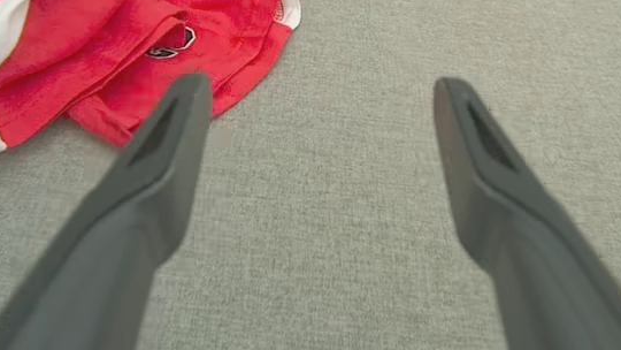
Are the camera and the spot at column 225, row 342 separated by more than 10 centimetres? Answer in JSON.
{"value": true}
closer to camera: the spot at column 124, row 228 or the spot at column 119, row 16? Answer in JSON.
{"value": "spot at column 124, row 228"}
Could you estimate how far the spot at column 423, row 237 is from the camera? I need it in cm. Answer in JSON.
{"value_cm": 24.0}
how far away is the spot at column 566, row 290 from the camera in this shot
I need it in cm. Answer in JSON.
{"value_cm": 7.4}
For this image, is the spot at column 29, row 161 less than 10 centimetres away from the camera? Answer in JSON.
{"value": false}
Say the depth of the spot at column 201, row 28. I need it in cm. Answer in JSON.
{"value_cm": 29.7}
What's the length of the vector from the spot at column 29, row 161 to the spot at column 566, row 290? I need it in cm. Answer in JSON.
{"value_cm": 22.3}
